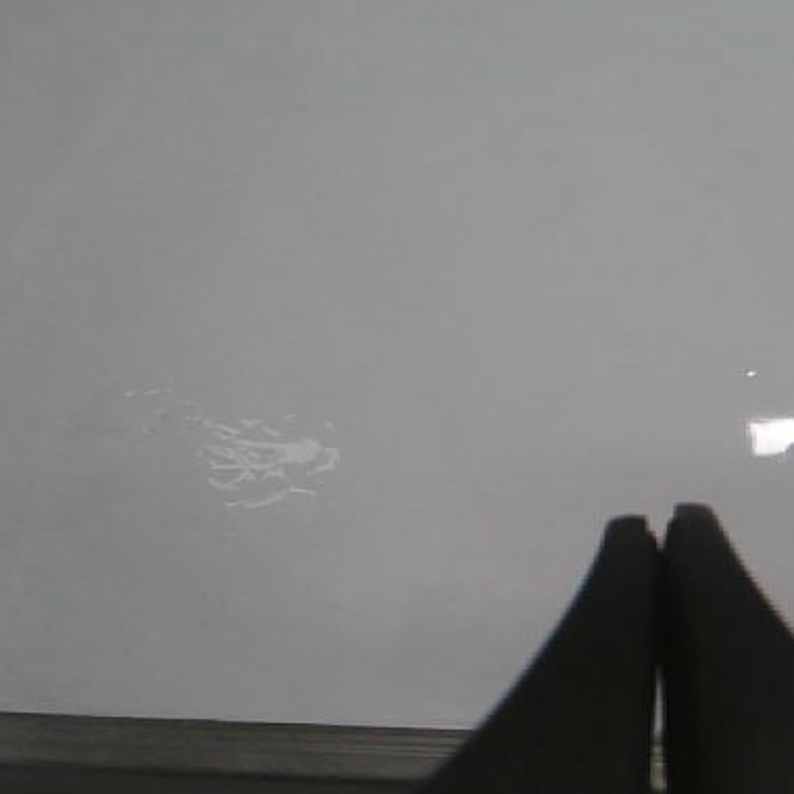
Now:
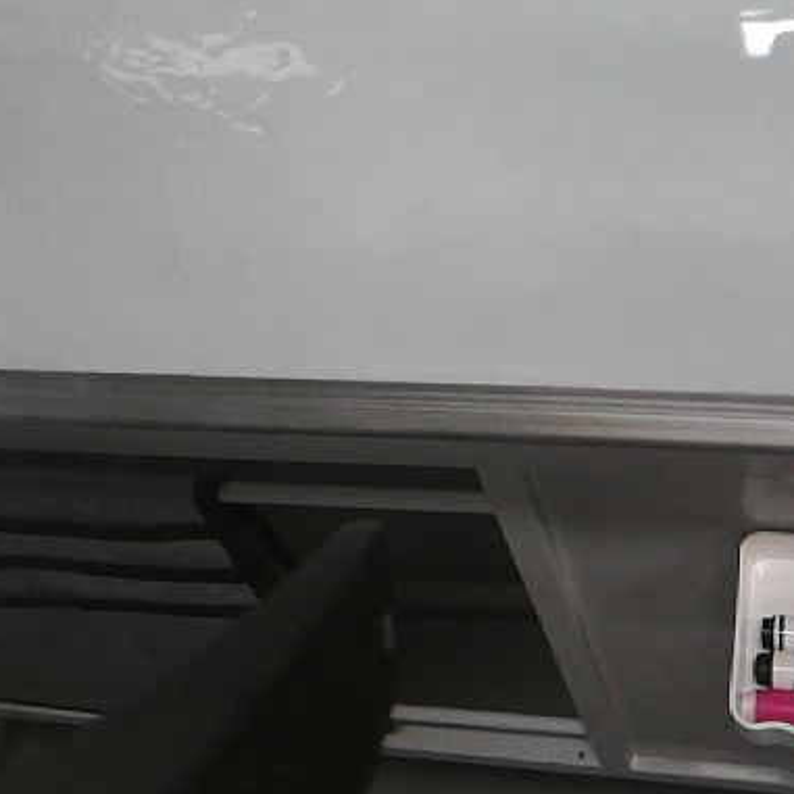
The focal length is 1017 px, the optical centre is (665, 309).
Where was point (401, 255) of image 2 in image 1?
[427, 601]
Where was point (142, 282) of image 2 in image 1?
[190, 628]
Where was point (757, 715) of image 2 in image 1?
out of view
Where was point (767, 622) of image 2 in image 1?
out of view
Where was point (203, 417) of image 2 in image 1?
[221, 764]
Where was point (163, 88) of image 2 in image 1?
[243, 454]
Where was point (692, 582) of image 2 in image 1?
out of view
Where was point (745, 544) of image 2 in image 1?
out of view
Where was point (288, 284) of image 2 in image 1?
[322, 629]
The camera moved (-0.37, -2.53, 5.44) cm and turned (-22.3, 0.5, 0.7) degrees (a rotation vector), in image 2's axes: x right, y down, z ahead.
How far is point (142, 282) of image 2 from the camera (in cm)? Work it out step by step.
Same point in image 1: (190, 628)
Lens distortion: small
With the camera's turn undone = (190, 628) rotated by (22.3, -0.5, -0.7) degrees = (201, 228)
Shift in x = 201 - 142 = 59 px
Pixels from centre = 201 - 665 = -464 px
Depth = (focal length * move right - pixels from centre * move ahead) / shift = (1017 * (-0.37) - (-464) * 5.44) / 59 = (-376.29 - (-2524.16)) / 59 = 2147.87 / 59 = 36.4 cm
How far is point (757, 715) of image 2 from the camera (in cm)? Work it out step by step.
Same point in image 1: out of view, so can't triangulate
Depth ≈ 41.5 cm
